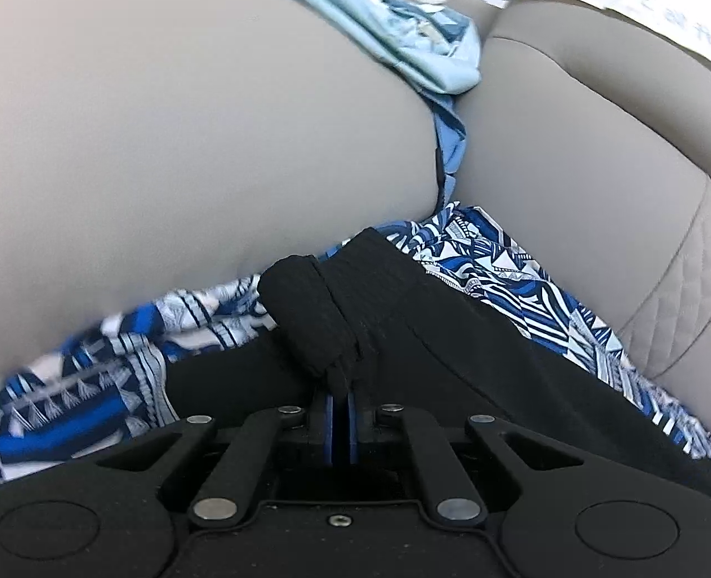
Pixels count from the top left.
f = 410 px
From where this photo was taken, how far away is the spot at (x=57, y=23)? about 141 mm
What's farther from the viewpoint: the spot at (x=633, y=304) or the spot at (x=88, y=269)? the spot at (x=633, y=304)
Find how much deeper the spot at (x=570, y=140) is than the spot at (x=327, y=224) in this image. about 107 mm
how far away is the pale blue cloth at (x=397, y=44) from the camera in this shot about 355 mm
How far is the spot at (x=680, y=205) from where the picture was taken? about 345 mm
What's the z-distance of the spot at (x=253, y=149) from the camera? about 231 mm
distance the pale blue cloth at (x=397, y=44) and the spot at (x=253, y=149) about 225 mm
